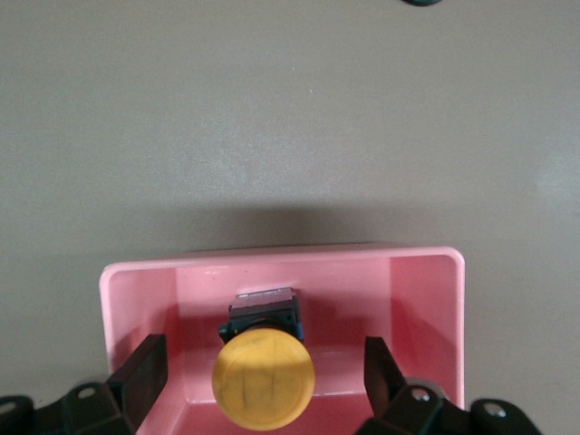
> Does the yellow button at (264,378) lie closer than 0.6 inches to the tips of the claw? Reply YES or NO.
NO.
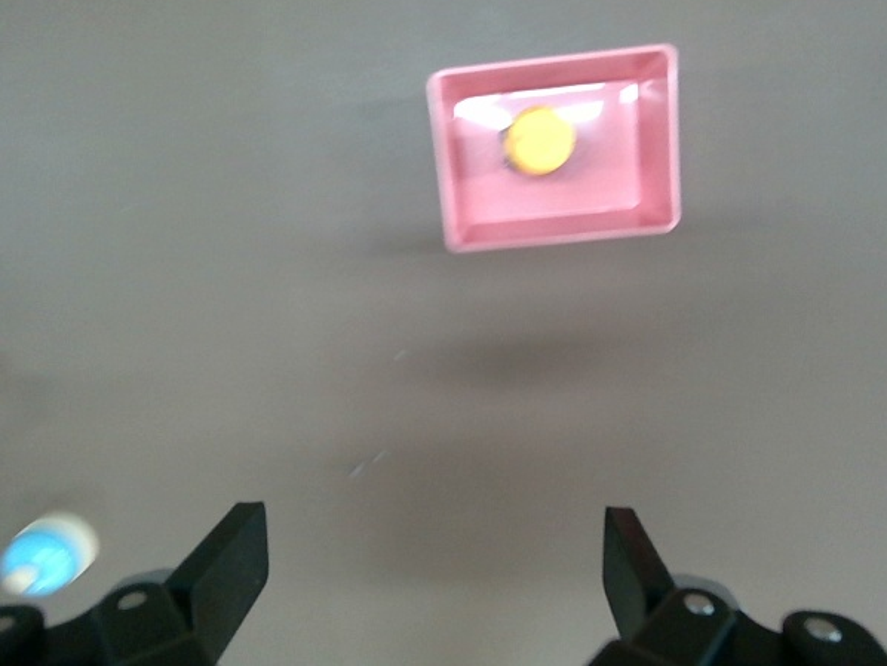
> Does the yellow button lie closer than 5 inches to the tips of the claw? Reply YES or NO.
NO.
